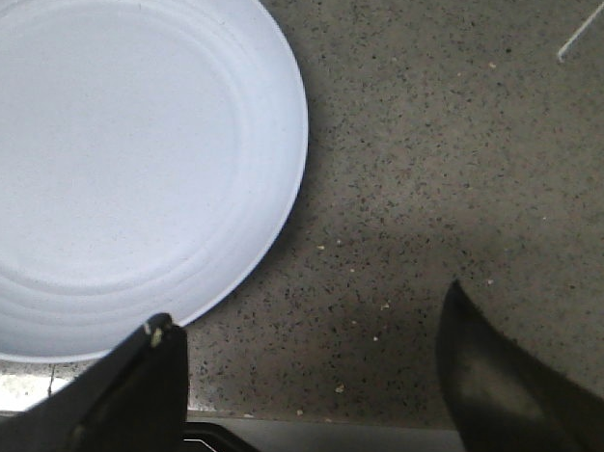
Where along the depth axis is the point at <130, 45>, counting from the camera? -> Close to 27.5 cm.
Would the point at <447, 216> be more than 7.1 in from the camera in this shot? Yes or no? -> yes
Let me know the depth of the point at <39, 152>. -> Roughly 25.8 cm.
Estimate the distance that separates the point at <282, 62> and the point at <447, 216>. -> Straight line: 12.3 cm.
